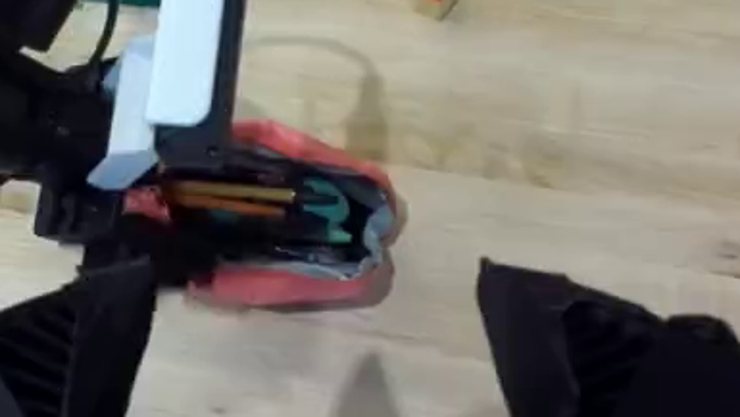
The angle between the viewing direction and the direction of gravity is 17°.
